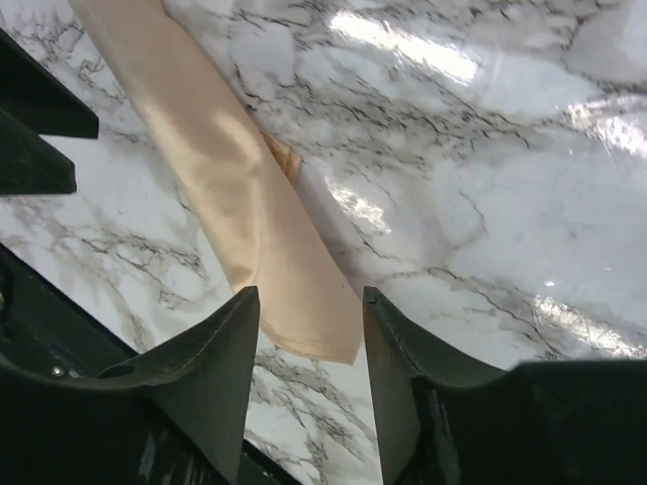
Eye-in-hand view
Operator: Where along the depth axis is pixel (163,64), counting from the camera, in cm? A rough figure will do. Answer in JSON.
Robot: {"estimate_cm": 22}
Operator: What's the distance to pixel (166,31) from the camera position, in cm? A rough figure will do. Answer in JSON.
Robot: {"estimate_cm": 22}
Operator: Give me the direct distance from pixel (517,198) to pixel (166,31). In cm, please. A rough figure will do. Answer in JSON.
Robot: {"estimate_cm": 21}
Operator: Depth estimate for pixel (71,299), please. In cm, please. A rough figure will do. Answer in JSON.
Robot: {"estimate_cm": 36}
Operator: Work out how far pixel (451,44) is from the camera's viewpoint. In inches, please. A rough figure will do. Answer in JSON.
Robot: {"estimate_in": 7}
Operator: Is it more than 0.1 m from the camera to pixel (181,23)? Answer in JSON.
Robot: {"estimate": true}
